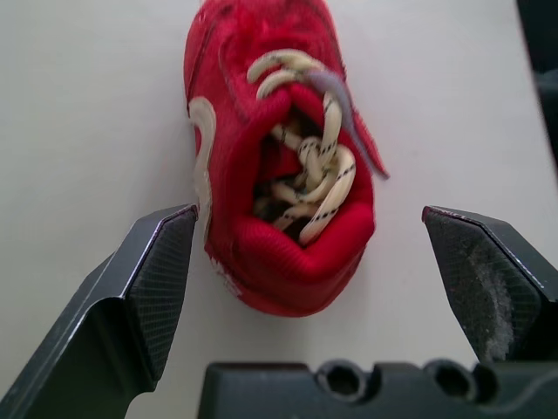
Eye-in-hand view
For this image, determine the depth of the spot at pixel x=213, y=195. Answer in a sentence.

In camera coordinates, the spot at pixel x=213, y=195 has a depth of 10.2 centimetres.

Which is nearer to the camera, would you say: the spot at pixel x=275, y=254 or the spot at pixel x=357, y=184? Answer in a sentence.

Of the spot at pixel x=357, y=184 and the spot at pixel x=275, y=254, the one nearer the lens is the spot at pixel x=275, y=254.

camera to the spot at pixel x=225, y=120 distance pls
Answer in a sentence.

The spot at pixel x=225, y=120 lies at roughly 10.4 centimetres from the camera.

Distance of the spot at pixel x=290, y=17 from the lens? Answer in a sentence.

The camera sees the spot at pixel x=290, y=17 at a depth of 13.0 centimetres.

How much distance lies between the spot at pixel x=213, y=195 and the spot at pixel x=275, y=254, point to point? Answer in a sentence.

The spot at pixel x=213, y=195 and the spot at pixel x=275, y=254 sit about 2.6 centimetres from each other.

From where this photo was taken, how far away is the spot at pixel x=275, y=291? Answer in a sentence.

The z-distance from the camera to the spot at pixel x=275, y=291 is 10.4 centimetres.

